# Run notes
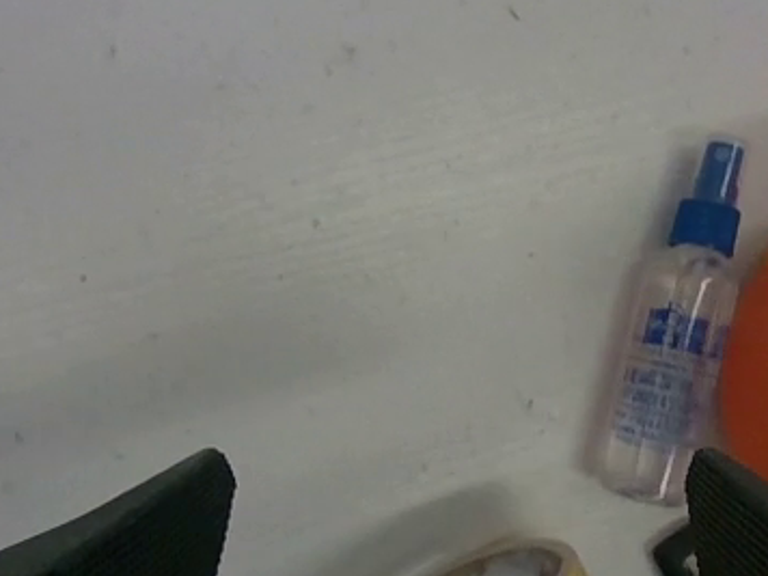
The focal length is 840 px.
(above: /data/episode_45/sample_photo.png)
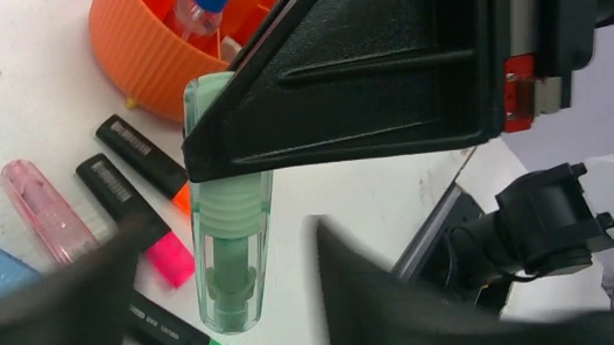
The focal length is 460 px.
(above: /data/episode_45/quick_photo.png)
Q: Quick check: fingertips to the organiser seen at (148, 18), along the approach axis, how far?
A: 18.3cm
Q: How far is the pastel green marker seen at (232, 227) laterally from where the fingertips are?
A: Right by 0.3cm
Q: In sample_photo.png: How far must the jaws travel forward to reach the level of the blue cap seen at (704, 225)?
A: 15.0cm
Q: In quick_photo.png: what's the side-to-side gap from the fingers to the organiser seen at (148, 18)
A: Left by 5.4cm
